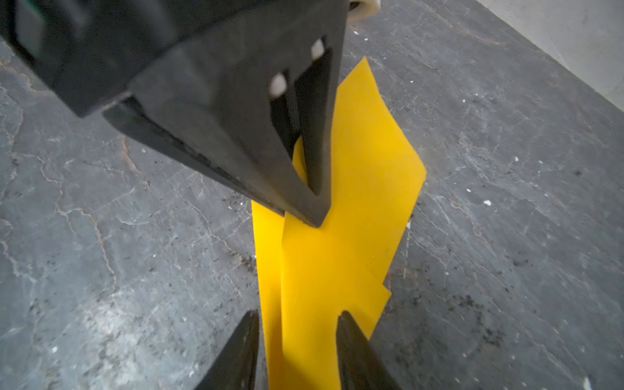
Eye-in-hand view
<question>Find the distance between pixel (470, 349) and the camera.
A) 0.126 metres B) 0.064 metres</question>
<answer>A)</answer>
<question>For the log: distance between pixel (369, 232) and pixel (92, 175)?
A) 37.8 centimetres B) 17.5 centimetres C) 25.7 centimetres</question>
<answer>B)</answer>
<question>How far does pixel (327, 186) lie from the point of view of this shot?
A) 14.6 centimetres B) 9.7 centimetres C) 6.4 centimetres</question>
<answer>B)</answer>
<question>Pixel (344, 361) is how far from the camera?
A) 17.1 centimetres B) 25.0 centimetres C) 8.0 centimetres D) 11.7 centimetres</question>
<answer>C)</answer>
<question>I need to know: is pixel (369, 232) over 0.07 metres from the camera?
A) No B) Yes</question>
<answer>B)</answer>
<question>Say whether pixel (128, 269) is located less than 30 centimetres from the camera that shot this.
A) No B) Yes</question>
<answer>B)</answer>
